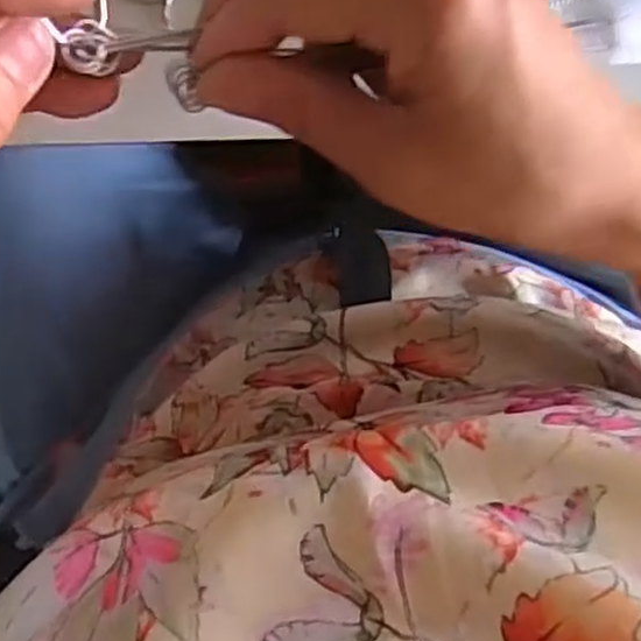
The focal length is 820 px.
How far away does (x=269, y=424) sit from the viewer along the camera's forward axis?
0.30 metres

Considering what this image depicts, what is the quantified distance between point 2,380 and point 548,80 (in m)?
0.30

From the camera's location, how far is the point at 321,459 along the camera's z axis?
0.23 metres

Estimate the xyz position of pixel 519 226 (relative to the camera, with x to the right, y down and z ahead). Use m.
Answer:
(0.050, -0.024, 0.205)

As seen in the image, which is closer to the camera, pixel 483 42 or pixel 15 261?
pixel 483 42

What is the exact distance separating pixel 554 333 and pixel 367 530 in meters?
0.14

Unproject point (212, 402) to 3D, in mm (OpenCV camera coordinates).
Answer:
(-42, 32, 321)

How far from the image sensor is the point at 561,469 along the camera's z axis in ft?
0.71

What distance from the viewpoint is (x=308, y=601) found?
0.21m

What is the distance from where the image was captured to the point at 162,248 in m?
0.41

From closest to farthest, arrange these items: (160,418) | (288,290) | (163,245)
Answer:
(160,418) < (288,290) < (163,245)

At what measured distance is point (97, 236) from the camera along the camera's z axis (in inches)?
15.48

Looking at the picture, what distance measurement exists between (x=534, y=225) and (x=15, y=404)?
0.29 meters

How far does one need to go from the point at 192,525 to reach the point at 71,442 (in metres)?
0.20

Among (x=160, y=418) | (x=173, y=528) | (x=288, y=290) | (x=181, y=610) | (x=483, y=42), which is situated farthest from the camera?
(x=288, y=290)

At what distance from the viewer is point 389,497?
0.22 metres

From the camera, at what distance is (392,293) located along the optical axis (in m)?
0.36

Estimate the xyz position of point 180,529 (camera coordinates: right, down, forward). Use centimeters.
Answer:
(-3.9, 5.7, 22.7)

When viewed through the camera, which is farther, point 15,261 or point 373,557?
point 15,261

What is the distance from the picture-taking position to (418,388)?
28.7cm

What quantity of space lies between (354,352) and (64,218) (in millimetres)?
163

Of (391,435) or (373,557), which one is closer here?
(373,557)

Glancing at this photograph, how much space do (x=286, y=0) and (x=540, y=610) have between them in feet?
0.51
